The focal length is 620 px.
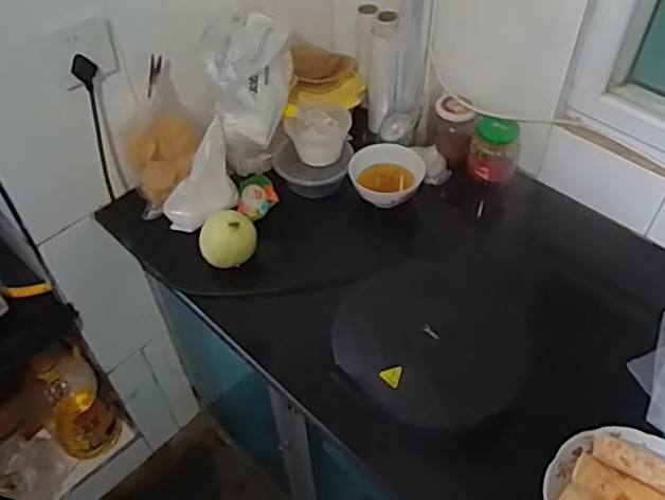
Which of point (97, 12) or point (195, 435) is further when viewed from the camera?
point (195, 435)

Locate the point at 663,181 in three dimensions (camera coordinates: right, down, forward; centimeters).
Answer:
(51.2, -10.6, 96.2)

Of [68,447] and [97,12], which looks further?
[68,447]

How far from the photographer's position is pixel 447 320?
83.9 cm

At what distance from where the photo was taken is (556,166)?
1064 mm

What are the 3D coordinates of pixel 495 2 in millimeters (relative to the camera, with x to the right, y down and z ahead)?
(287, -437, 1099)

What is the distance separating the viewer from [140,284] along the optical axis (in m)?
1.344

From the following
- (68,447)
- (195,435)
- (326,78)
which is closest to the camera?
(326,78)

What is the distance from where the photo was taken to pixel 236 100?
93.0 centimetres

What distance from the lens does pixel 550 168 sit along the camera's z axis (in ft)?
3.517

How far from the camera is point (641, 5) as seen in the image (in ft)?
2.802

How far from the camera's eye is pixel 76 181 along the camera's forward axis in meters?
1.070

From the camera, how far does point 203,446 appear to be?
1717 mm

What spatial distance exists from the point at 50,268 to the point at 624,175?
3.307 ft

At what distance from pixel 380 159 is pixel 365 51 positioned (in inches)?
8.71

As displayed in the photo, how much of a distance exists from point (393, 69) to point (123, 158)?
0.512m

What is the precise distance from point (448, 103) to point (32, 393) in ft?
4.085

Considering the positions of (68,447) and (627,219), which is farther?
(68,447)

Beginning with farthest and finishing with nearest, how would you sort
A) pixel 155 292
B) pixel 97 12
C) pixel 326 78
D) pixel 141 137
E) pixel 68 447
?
pixel 68 447
pixel 155 292
pixel 326 78
pixel 141 137
pixel 97 12

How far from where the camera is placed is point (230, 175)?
1134mm

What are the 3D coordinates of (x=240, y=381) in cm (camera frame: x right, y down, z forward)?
(-26.5, 38.1, 179.7)

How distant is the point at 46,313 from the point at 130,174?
0.381m

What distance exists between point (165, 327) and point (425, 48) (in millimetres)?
860
